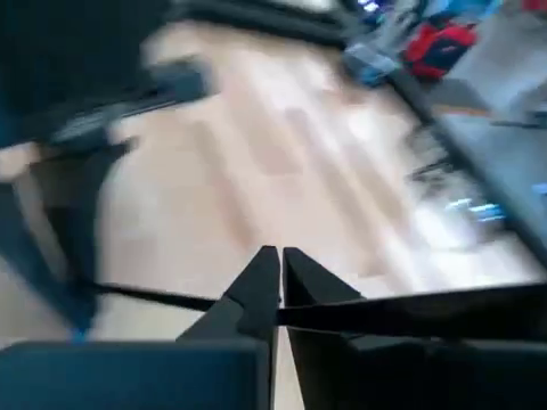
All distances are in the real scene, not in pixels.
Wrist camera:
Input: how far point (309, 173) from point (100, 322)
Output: approx. 218 millimetres
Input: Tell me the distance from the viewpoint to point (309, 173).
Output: approx. 340 millimetres
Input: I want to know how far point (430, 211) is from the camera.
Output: approx. 385 millimetres
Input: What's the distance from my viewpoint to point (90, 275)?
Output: approx. 155 millimetres
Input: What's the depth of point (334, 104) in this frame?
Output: approx. 454 millimetres
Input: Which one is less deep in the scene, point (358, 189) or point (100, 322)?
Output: point (100, 322)
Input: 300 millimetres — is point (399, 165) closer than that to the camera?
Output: no
